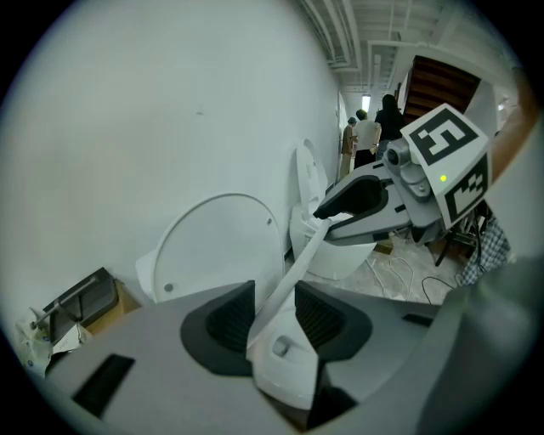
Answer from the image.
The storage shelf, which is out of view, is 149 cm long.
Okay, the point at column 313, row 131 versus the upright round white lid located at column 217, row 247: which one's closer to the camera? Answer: The upright round white lid located at column 217, row 247
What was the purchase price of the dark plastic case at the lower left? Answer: The photo does not show the price of the dark case, so it cannot be determined.
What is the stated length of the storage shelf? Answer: 149 cm.
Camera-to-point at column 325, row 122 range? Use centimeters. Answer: 142.5 cm
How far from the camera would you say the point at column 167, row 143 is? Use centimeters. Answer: 27.4 cm
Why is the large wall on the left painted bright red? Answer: It is white, not red.
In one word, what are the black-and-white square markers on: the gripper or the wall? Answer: Gripper.
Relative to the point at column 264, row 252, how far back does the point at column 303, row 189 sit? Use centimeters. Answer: 43.7 cm
